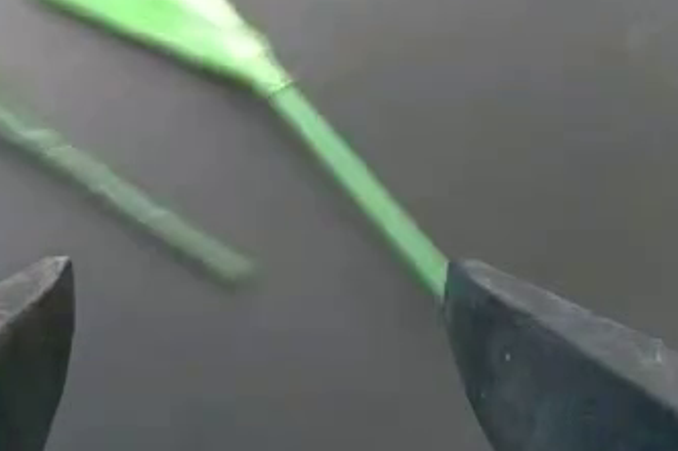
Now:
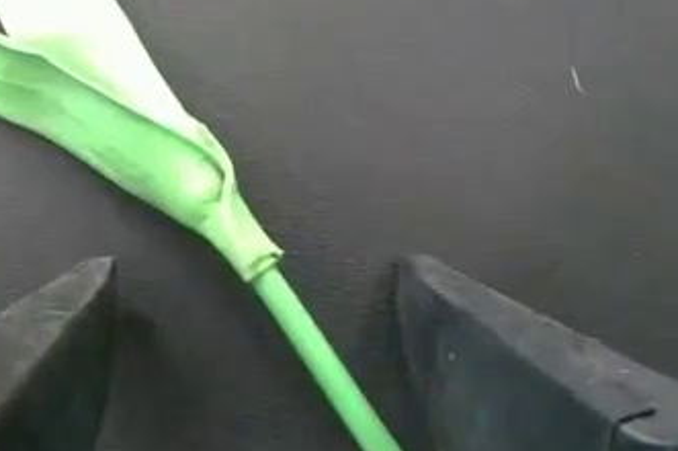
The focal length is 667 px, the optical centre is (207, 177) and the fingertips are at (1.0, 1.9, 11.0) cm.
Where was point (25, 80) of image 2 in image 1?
[146, 12]
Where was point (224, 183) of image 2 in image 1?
[260, 48]
